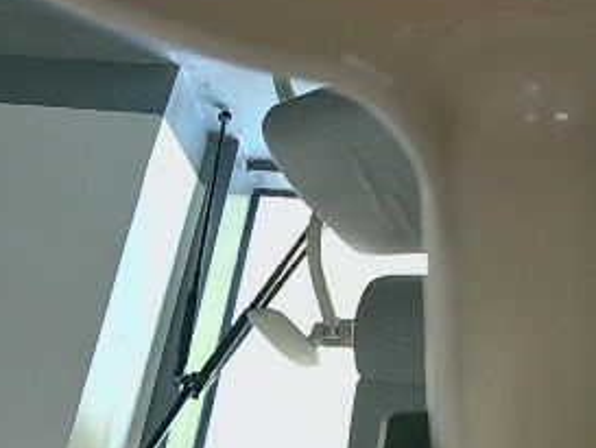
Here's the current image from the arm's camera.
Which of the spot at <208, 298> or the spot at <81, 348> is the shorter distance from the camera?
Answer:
the spot at <81, 348>
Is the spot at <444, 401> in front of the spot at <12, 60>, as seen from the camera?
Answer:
yes
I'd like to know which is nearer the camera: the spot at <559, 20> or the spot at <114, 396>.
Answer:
the spot at <559, 20>
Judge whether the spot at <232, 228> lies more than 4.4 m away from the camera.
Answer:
no
